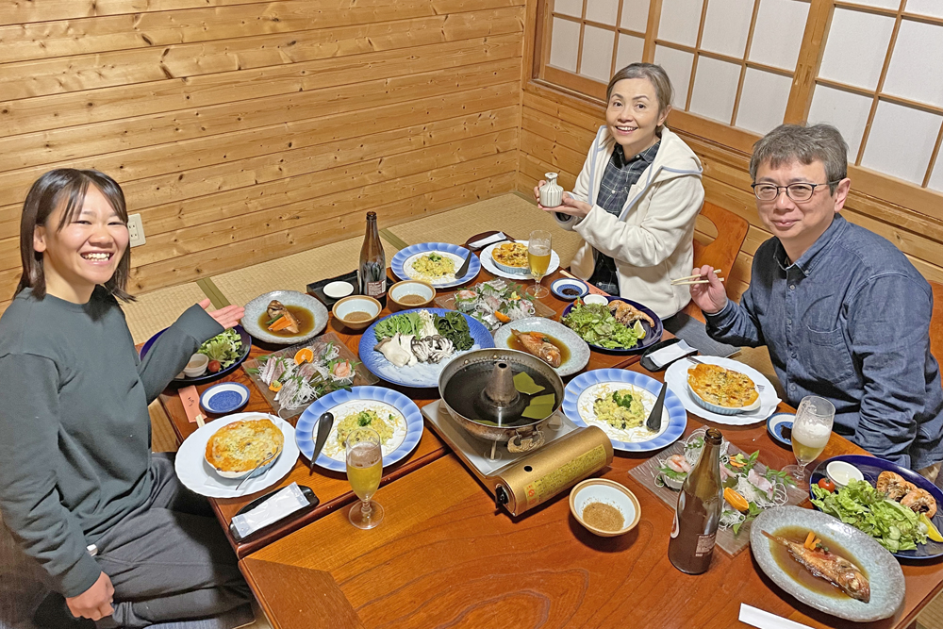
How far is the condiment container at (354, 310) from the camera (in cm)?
215.8
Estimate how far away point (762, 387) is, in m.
1.834
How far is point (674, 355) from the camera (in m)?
1.993
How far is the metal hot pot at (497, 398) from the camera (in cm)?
155.4
